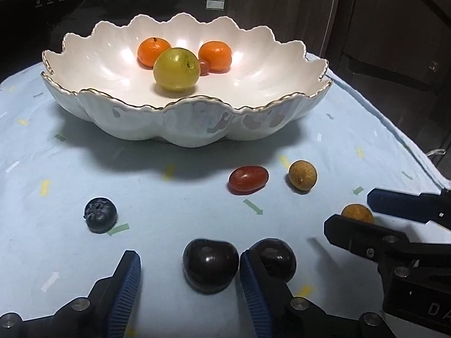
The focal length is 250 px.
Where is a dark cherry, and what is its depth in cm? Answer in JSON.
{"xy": [210, 264], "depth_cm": 11.7}
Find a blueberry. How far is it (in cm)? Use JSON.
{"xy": [100, 215], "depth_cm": 14.6}
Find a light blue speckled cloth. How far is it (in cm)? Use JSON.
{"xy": [3, 241], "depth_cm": 13.5}
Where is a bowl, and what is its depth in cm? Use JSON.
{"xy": [98, 78], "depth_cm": 25.7}
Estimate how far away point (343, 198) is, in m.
0.176
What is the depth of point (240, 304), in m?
0.123
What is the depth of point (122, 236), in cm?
14.9
